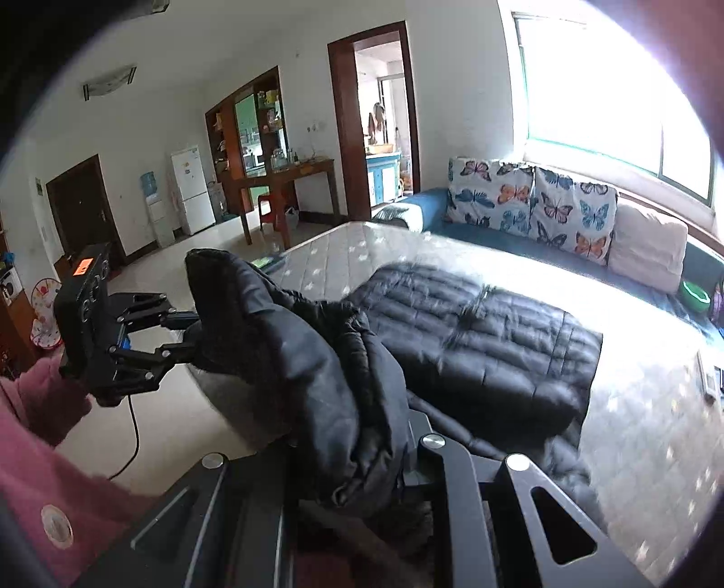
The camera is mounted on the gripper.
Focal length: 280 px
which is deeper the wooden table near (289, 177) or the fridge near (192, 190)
fridge

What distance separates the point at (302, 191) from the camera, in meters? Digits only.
2.815

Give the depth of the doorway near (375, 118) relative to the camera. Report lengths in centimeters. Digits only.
302.3

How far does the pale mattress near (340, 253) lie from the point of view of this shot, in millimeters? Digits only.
731

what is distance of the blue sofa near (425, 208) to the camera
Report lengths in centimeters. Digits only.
158.7

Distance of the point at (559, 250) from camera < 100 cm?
No

